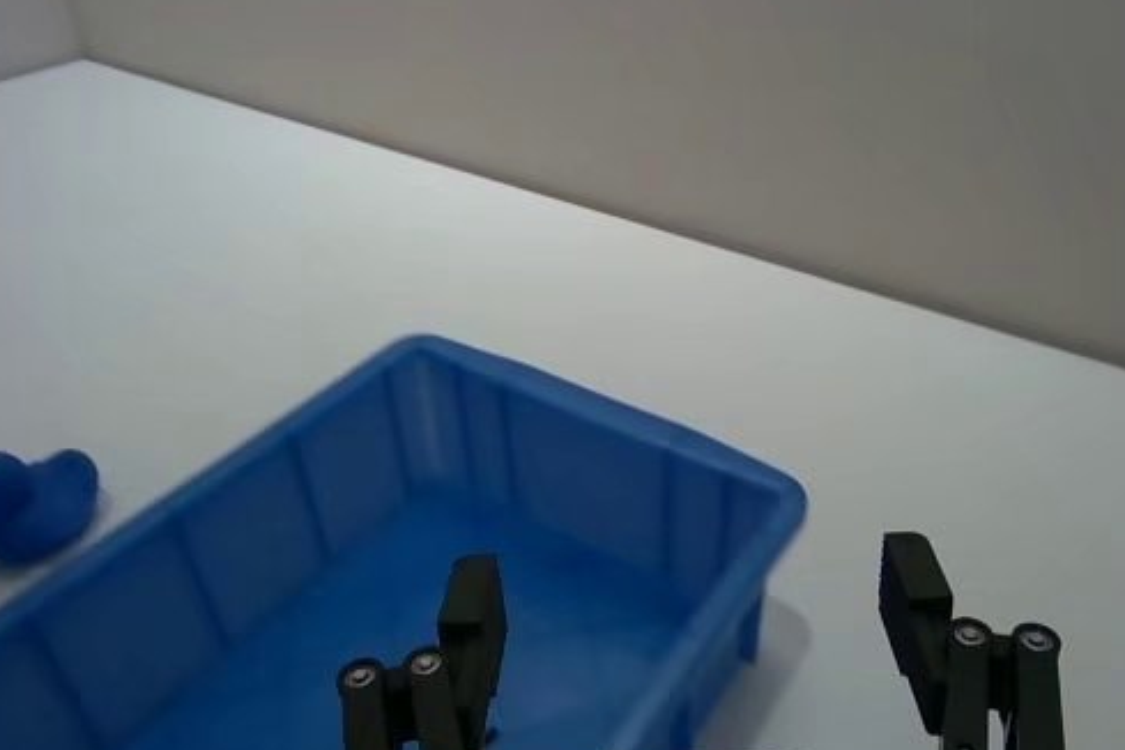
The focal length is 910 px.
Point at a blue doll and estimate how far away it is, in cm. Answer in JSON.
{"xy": [12, 504], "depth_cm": 34.1}
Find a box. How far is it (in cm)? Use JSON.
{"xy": [599, 452], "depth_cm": 33.5}
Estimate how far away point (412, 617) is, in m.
0.34
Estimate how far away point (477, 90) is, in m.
0.63
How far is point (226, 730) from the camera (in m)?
0.29
